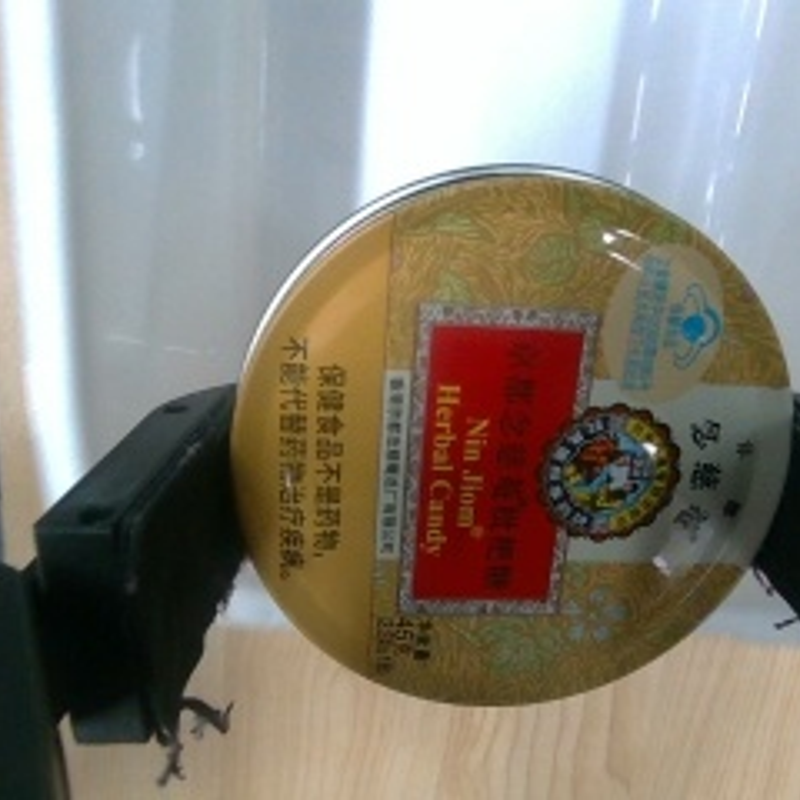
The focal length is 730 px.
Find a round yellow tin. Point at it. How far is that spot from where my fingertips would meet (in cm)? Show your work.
Where the fingertips would meet: at (485, 455), depth ~ 11.2 cm
Round yellow tin: at (515, 411), depth ~ 8.2 cm
Forward = object depth - fingertip depth = 8.2 - 11.2 = -3.0 cm
Right of the fingertips ~ 0.1 cm
Down from the fingertips ~ -0.7 cm
Distance = sqrt(forward**2 + right**2 + down**2) = sqrt((-3.0)**2 + 0.1**2 + (-0.7)**2) = 3.1 cm
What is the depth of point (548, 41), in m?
0.212
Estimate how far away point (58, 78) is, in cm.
20.5
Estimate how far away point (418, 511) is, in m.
0.086
